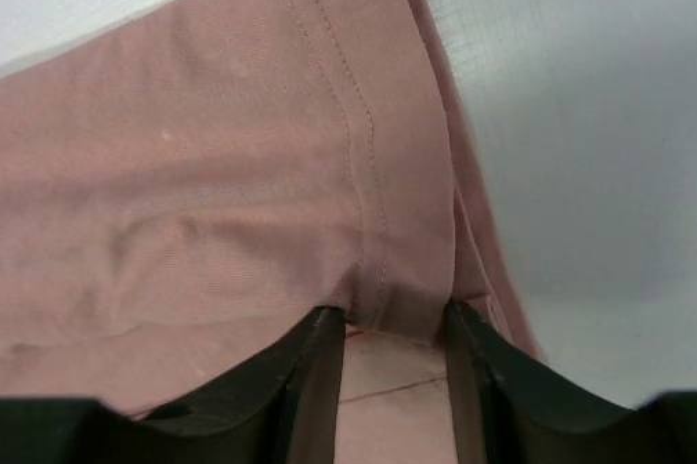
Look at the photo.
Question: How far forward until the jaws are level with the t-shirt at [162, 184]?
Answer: around 27 mm

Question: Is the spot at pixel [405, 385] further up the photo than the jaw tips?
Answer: no

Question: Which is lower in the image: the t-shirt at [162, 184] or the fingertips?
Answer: the fingertips

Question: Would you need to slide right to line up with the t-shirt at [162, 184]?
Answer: no

